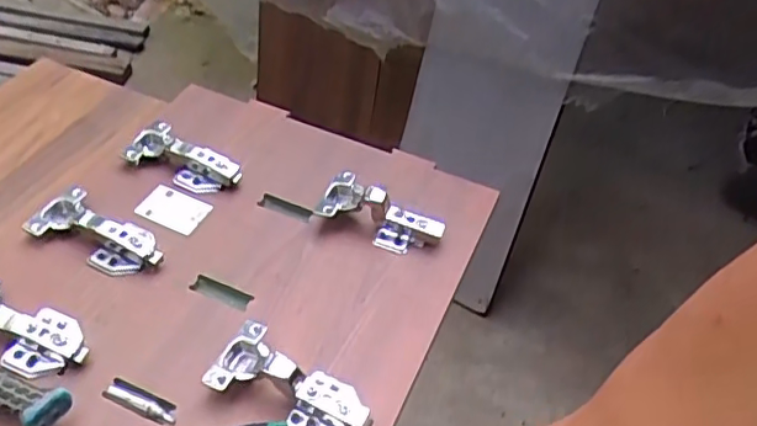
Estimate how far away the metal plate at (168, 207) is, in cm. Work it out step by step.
Endpoints: (134, 212), (213, 206)
True size ~ 7.5 cm
Size in the image = sqrt((213 - 134)**2 + (212 - 206)**2) = 79 px
Focal length ~ 690 px
Depth = focal length * true size / size in the image = 690 * 7.5 / 79 = 65.5 cm
